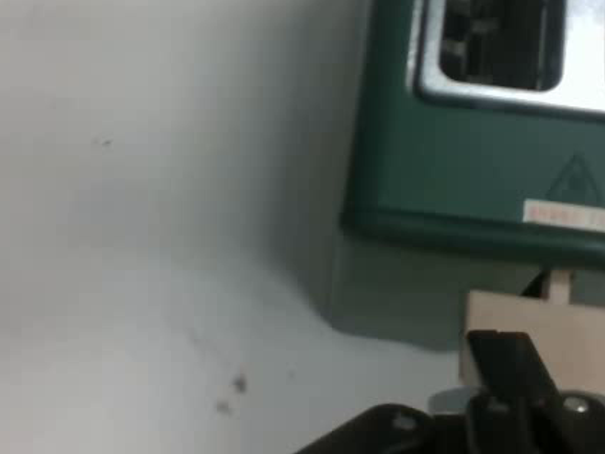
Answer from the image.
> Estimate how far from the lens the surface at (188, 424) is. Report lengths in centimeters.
The depth is 38.1 cm.
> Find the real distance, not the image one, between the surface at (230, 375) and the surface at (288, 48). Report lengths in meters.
~0.164 m
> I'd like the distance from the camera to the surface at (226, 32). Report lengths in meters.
Approximately 0.439 m.
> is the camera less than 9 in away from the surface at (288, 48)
no
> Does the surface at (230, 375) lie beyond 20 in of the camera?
no
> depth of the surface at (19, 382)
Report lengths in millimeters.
The surface at (19, 382) sits about 389 mm away.
